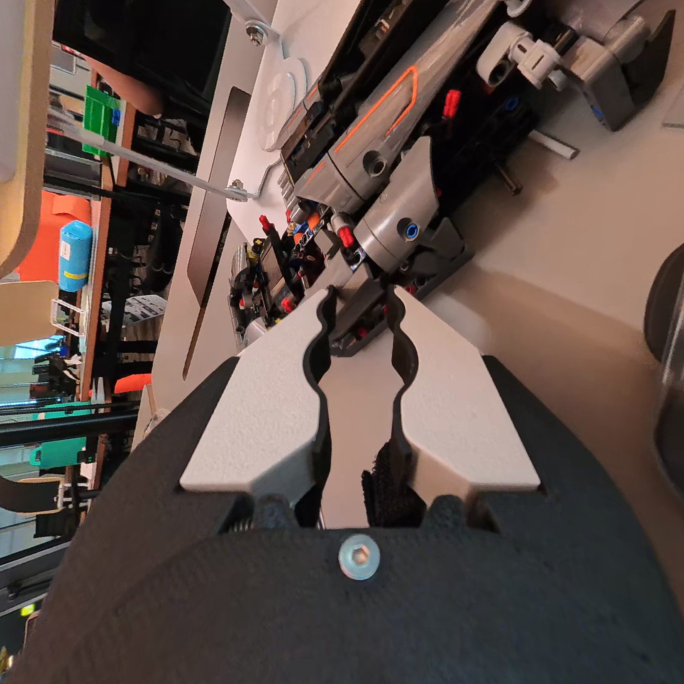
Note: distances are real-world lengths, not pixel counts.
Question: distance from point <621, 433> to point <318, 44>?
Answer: approximately 30.8 cm

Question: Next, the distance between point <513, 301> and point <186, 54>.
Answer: approximately 116.7 cm

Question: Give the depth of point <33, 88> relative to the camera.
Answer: approximately 16.8 cm

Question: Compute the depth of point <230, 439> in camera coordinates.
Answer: approximately 7.4 cm

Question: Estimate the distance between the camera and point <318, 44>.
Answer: approximately 24.1 cm

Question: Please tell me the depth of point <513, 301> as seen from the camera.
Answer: approximately 13.3 cm

